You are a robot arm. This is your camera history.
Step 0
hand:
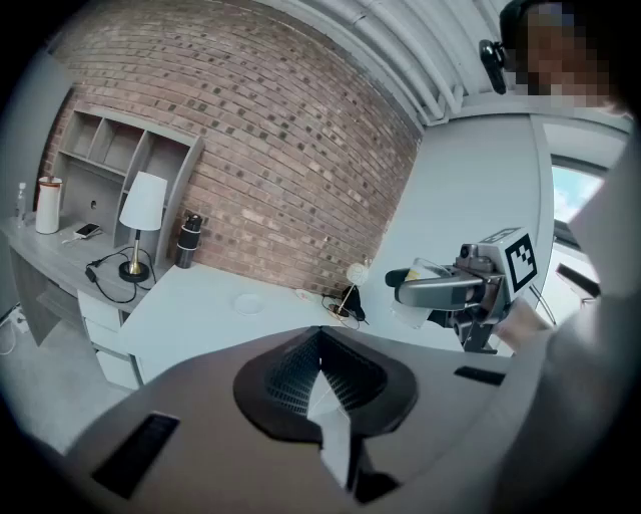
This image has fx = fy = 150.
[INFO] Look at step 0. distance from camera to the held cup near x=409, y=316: 16 centimetres
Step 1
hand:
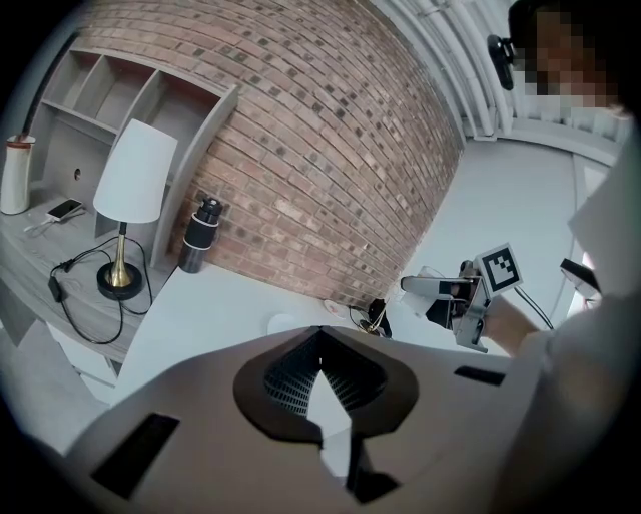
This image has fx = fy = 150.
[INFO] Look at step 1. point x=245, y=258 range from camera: 60 centimetres
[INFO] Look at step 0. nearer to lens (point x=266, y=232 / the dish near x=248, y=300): the dish near x=248, y=300
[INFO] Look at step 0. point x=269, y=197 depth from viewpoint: 77 centimetres
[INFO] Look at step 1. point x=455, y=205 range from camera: 96 centimetres
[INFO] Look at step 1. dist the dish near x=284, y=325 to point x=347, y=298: 58 centimetres
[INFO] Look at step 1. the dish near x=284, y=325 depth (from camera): 49 centimetres
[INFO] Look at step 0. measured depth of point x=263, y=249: 84 centimetres
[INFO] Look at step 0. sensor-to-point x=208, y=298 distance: 51 centimetres
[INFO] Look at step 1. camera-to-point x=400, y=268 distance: 111 centimetres
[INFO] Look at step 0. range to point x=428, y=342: 78 centimetres
